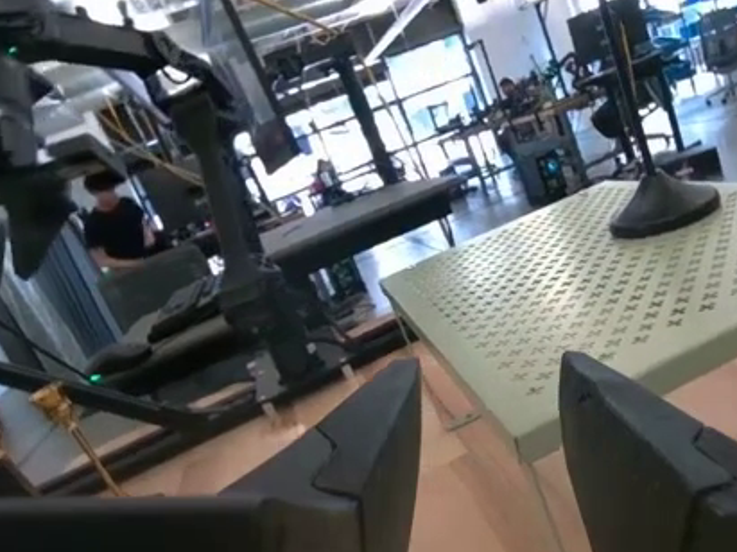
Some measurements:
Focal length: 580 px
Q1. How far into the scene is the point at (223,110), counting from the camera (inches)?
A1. Depth: 29.9 in.

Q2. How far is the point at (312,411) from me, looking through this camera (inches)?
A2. 27.5 in from the camera.

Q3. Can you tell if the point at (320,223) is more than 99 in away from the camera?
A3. no

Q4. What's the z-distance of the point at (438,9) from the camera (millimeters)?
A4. 4455 mm from the camera.

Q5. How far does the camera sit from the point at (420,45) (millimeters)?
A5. That's 4503 mm.

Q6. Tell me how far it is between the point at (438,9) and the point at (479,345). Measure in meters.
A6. Roughly 4.691 m in a straight line.

